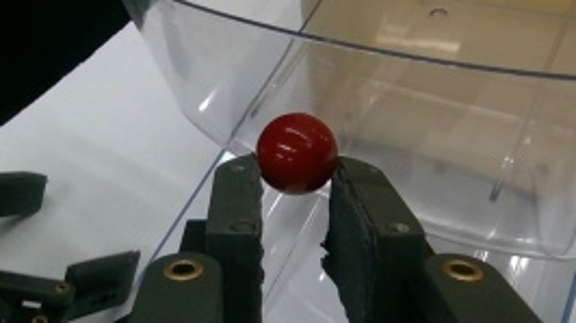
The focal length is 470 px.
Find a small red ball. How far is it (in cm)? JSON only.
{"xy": [297, 154], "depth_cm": 10.1}
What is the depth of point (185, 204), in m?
0.257
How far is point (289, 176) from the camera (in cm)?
10.3
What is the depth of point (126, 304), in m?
0.222
